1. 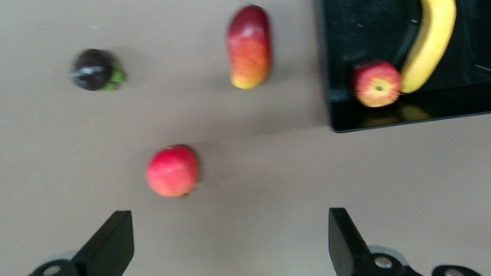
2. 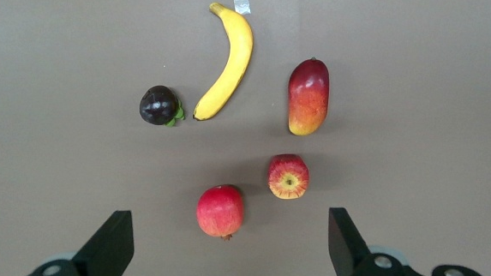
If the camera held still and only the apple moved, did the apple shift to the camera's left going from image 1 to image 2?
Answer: Yes.
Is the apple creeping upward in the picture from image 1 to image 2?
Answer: No.
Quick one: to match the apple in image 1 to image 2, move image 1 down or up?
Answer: Down.
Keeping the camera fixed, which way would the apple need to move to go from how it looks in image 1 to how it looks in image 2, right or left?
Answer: Left.
